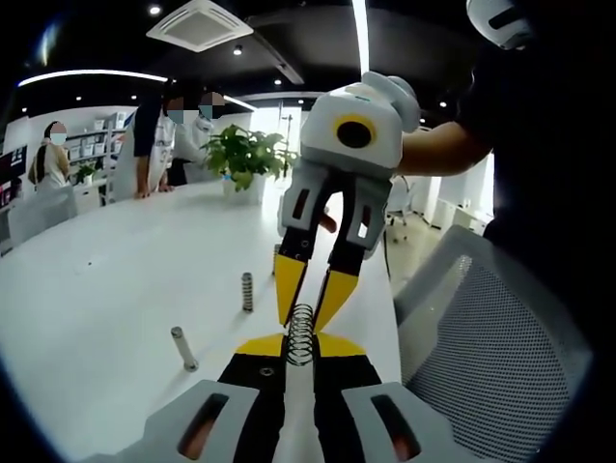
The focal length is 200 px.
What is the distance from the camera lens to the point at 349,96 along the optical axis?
0.343ft

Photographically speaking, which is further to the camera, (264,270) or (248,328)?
(264,270)

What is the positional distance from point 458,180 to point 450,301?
475.2 cm

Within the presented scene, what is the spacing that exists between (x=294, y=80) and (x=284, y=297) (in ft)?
15.382

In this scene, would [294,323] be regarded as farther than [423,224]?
No

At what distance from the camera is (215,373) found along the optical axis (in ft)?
0.502

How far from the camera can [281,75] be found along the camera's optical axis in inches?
137.41

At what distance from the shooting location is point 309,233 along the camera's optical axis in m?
0.145

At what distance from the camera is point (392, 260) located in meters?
2.281

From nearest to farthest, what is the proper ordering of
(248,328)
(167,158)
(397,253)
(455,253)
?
(248,328) < (455,253) < (167,158) < (397,253)

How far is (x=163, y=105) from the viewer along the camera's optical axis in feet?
2.269

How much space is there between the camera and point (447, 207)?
3229 mm

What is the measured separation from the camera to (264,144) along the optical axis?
72.4 centimetres

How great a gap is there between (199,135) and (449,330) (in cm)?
152.2

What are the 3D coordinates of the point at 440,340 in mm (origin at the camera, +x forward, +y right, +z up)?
(190, 170, -135)

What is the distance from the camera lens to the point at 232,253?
0.399 m

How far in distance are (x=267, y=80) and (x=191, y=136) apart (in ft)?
12.630

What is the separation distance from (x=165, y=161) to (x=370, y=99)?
1.218 metres

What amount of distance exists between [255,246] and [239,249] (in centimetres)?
3.7

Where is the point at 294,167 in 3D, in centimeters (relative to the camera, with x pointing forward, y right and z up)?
(16.1, -1.1, 5.2)

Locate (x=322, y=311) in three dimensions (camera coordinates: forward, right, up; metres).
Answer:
(0.128, 0.010, -0.053)

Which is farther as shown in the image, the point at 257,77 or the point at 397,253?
the point at 257,77

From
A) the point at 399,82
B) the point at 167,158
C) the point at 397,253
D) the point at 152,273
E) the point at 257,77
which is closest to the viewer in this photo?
the point at 399,82
